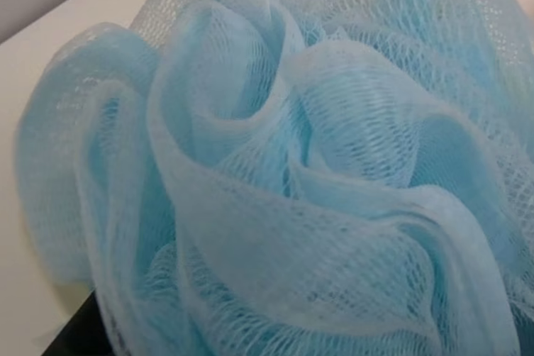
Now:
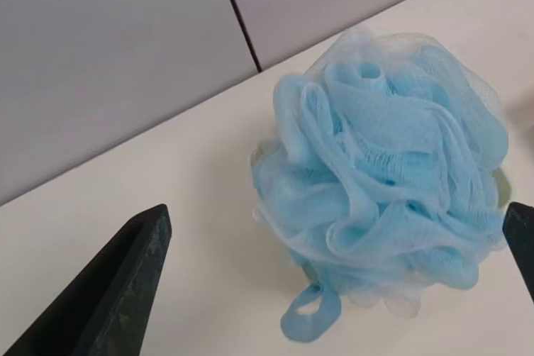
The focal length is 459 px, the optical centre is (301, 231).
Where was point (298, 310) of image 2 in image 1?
out of view
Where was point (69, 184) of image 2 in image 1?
out of view
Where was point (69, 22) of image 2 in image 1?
out of view
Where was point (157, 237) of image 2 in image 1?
on the gripper
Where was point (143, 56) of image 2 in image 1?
out of view
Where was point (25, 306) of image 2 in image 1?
out of view
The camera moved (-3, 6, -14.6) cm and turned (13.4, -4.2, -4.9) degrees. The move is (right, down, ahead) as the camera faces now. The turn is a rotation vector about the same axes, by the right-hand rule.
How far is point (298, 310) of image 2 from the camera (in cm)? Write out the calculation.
In image 1: out of view, so can't triangulate
Depth ≈ 35.6 cm
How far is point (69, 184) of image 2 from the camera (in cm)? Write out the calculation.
In image 1: out of view, so can't triangulate
Depth ≈ 42.1 cm
